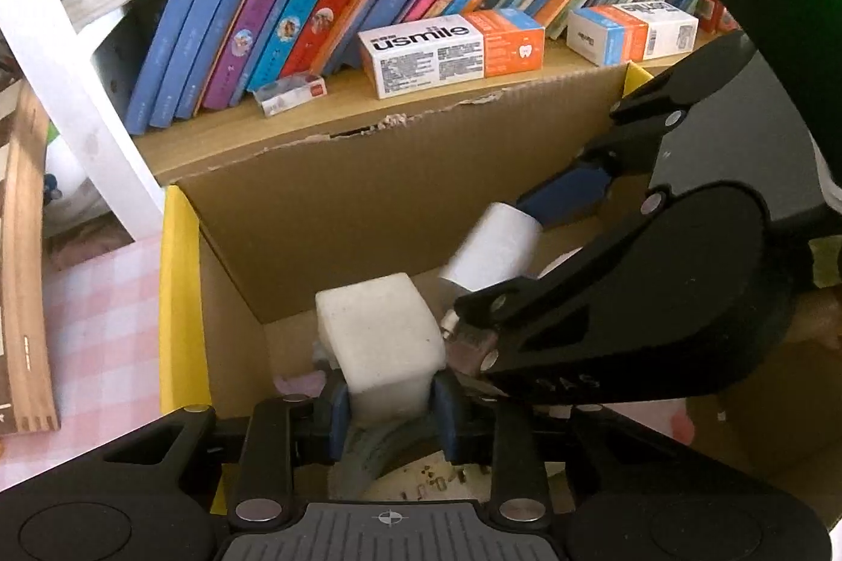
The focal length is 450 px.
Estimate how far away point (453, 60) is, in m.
0.317
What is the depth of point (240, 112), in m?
0.344
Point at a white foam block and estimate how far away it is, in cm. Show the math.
Pixel: (379, 327)
Edges: (337, 361), (441, 337)
Apparent size = sqrt((441 - 337)^2 + (361 - 337)^2) = 107 px
Actual size ≈ 3.5 cm
Distance from the camera = focal length * actual size / apparent size = 450 * 3.5 / 107 = 14.7 cm
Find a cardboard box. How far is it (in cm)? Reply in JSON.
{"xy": [443, 50], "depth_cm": 30.9}
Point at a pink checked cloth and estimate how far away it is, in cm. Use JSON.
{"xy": [104, 303], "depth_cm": 29.2}
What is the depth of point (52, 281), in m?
0.314
